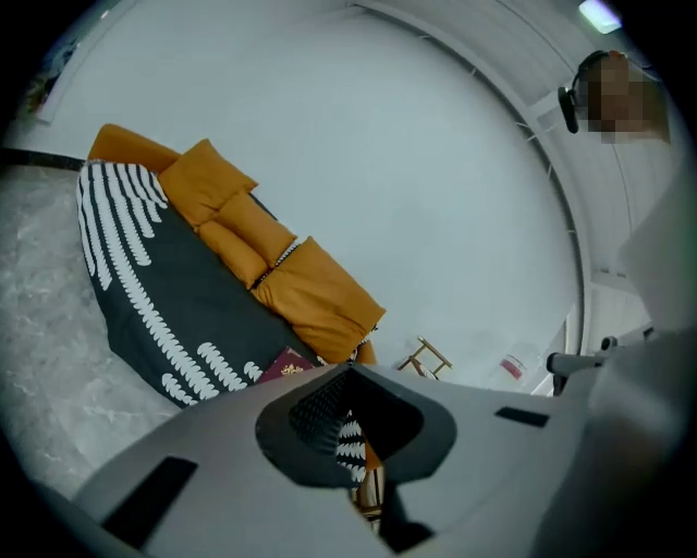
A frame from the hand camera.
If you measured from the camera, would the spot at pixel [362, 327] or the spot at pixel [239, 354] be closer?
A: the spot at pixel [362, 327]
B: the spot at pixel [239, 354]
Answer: B
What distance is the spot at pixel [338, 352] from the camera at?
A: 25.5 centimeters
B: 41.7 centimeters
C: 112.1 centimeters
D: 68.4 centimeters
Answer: D
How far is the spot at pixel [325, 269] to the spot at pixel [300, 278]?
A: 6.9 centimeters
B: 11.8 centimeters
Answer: B
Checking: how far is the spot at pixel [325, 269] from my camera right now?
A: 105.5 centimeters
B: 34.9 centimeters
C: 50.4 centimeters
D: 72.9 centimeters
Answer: D
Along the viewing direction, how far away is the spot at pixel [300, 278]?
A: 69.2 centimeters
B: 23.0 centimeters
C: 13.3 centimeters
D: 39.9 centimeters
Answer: A
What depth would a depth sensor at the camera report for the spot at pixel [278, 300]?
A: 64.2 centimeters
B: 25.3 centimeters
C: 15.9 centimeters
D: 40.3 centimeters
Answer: A
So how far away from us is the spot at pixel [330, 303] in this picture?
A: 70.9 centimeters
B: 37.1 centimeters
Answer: A
